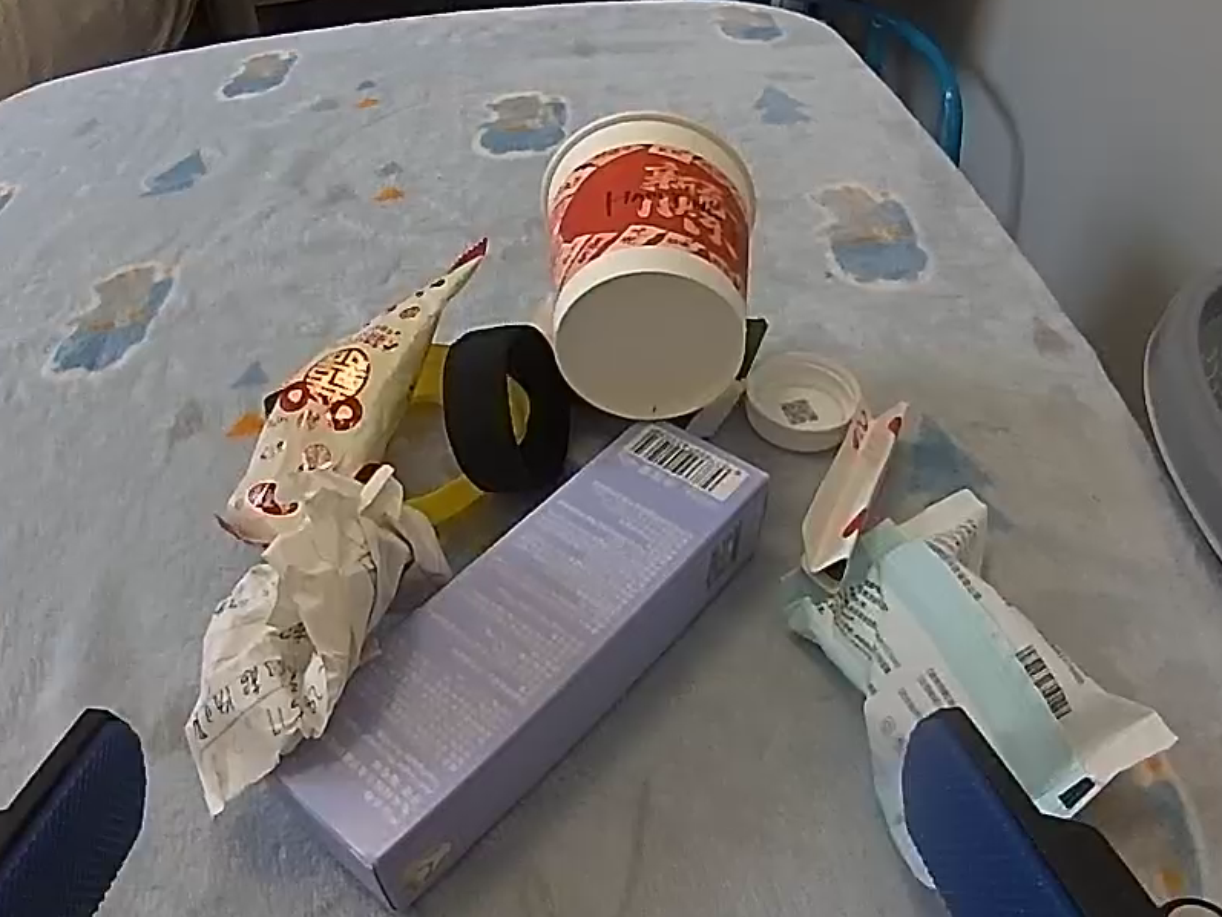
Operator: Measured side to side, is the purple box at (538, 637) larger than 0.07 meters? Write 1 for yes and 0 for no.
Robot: 0
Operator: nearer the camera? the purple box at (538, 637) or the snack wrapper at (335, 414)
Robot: Looks like the purple box.
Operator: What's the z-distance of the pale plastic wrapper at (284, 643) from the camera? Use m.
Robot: 0.213 meters or so.
